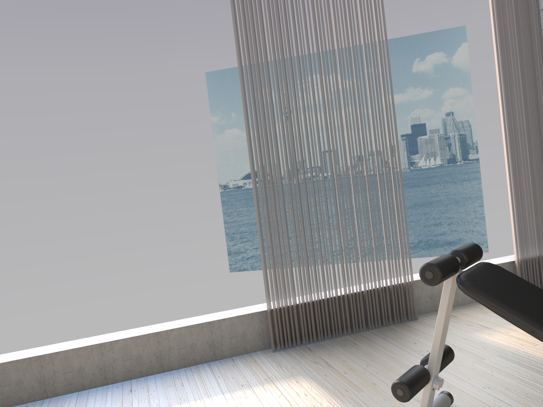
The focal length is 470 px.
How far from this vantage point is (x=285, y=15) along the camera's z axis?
308 centimetres

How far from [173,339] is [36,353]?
31.0 inches

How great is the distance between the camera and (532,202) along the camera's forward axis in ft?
12.2

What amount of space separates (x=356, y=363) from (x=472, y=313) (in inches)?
45.3

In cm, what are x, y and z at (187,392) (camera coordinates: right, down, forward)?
(-46, 104, 259)

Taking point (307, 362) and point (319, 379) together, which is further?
point (307, 362)

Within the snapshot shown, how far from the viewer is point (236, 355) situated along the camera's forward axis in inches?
121

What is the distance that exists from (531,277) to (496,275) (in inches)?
91.5

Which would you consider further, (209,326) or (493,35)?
(493,35)

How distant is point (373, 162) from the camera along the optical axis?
327 centimetres

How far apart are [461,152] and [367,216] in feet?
98.2

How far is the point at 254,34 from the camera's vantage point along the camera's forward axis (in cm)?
302

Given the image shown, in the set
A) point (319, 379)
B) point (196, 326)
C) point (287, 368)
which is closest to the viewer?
point (319, 379)

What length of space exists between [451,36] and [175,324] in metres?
32.0

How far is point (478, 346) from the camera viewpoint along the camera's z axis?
108 inches

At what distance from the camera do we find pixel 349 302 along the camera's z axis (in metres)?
3.26

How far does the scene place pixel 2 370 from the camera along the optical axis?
8.76ft

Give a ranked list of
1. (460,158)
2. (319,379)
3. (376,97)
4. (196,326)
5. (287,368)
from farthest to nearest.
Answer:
(460,158) → (376,97) → (196,326) → (287,368) → (319,379)

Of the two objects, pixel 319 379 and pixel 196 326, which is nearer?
pixel 319 379

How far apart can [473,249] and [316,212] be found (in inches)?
55.3

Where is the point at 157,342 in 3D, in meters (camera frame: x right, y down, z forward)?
(-0.71, 0.86, 2.92)

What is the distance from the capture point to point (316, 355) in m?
2.92

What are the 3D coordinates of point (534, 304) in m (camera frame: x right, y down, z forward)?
(0.89, 0.34, 1.59)
